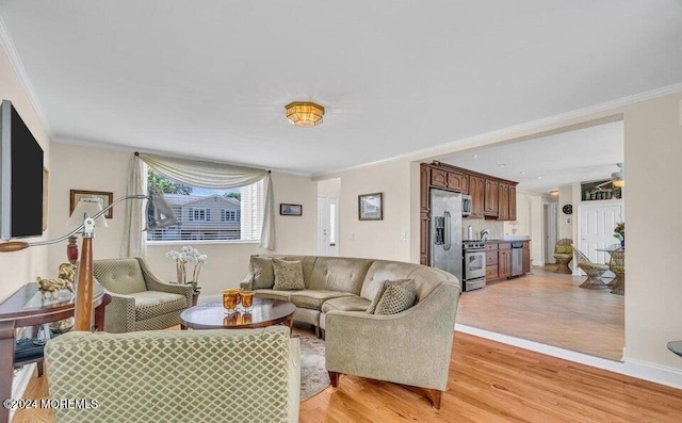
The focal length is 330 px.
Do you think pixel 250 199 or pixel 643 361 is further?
pixel 250 199

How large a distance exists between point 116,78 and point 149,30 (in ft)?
2.60

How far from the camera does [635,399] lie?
2260mm

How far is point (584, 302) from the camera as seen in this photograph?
16.4ft

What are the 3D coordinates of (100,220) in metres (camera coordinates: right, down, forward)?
(-2.66, 0.09, 3.62)

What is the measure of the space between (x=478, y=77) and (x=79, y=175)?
4611 millimetres

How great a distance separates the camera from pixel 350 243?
5656mm

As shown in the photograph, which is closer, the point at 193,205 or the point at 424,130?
the point at 424,130

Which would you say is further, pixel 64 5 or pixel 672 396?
pixel 672 396

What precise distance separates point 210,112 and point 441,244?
13.0ft

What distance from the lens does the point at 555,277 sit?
24.5 ft

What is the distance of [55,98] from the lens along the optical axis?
2.72m

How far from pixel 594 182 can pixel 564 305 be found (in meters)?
4.43

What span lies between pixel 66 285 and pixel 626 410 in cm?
378

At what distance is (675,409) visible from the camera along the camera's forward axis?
83.7 inches

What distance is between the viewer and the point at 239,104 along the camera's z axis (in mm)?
2834

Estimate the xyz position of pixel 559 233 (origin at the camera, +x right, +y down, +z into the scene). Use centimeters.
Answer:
(601, 61, 898)

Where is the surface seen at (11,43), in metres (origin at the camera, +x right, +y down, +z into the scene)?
(-1.91, -0.97, 1.89)

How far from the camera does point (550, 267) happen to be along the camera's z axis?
9242 millimetres

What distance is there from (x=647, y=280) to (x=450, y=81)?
219cm

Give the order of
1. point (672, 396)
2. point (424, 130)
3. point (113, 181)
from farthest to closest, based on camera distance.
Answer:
point (113, 181) > point (424, 130) > point (672, 396)

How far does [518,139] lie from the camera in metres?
3.46

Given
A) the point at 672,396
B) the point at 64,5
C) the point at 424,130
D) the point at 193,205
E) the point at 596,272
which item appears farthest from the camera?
the point at 596,272
